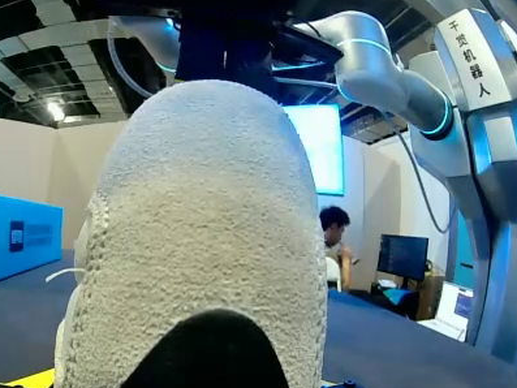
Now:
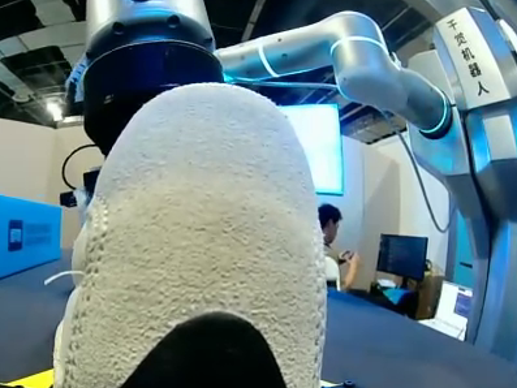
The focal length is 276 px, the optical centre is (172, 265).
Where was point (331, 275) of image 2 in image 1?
[332, 275]
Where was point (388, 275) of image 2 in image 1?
[389, 275]
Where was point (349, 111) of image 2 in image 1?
[350, 111]
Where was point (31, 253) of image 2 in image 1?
[32, 254]
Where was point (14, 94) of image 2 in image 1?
[15, 94]
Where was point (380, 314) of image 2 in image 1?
[381, 315]
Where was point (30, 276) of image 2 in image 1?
[31, 277]
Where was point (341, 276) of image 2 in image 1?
[342, 276]
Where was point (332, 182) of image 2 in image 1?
[333, 183]
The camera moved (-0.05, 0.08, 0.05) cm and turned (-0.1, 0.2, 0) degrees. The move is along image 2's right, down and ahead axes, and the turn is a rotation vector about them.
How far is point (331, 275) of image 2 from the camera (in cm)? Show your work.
Match in image 1: (332, 275)
Lens distortion: too large to triangulate
Depth by eye ≈ 149.2 cm
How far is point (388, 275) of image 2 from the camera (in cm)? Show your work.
Match in image 1: (389, 275)
Lens distortion: too large to triangulate
Depth by eye ≈ 203.1 cm
